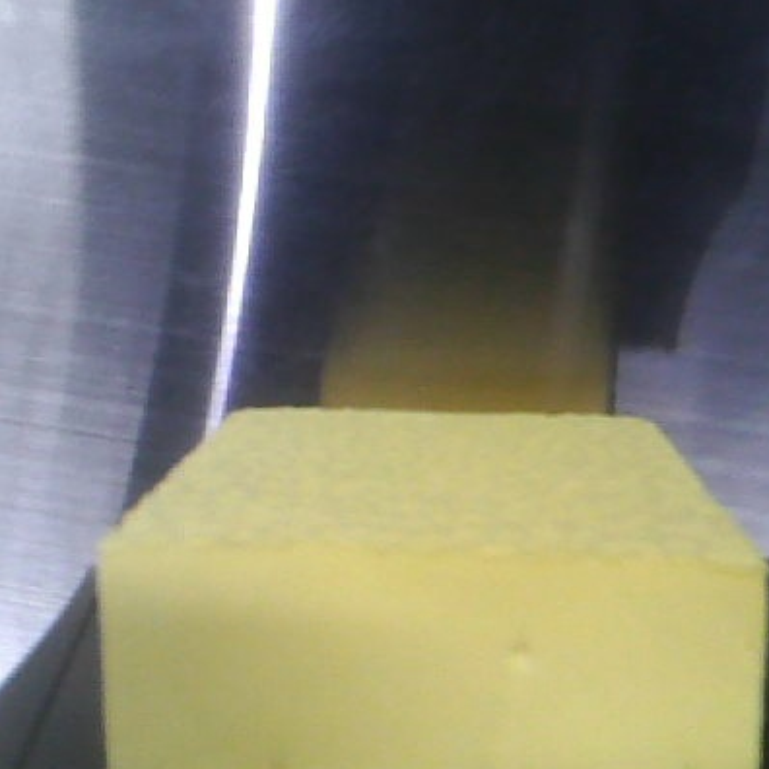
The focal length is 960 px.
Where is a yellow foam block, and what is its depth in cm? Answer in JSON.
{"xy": [408, 637], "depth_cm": 7.1}
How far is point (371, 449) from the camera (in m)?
0.097
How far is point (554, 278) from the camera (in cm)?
16.4
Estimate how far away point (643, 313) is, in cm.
16.3
